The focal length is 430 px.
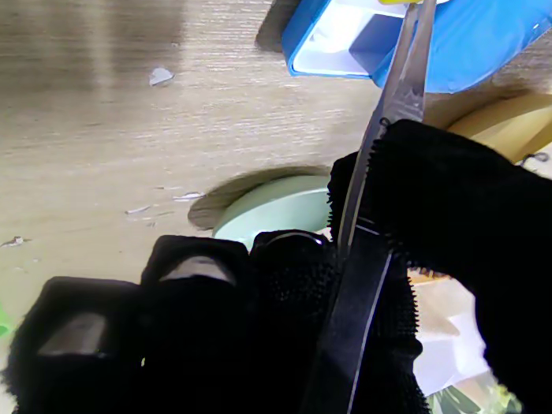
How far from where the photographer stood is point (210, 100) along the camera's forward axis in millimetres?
173

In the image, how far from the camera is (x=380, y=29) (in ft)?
0.472

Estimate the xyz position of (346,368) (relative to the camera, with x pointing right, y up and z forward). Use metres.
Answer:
(0.013, -0.030, 0.080)

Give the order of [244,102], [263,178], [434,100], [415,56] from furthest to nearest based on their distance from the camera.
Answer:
[263,178]
[434,100]
[244,102]
[415,56]

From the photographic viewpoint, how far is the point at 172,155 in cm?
20.4

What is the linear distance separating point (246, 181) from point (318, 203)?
6.6 centimetres

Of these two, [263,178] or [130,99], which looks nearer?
[130,99]

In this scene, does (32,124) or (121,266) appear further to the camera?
(121,266)

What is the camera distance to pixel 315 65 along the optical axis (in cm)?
14.8

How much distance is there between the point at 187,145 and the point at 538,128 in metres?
0.235

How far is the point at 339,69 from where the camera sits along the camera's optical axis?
0.506 ft

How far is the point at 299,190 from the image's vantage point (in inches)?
9.43

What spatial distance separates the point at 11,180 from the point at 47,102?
0.055 meters

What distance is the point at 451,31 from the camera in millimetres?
147

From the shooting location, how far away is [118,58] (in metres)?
0.140

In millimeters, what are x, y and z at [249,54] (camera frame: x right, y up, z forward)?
(-9, 54, 155)

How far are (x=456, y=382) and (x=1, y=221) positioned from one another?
2.078 feet

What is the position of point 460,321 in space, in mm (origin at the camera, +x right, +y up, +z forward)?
(289, -179, 665)

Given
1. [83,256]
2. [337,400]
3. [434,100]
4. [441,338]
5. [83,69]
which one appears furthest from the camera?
[441,338]

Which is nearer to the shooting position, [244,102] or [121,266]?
[244,102]

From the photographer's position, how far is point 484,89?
0.231 meters

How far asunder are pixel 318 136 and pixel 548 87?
14.4cm

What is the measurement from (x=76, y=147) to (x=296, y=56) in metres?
0.098
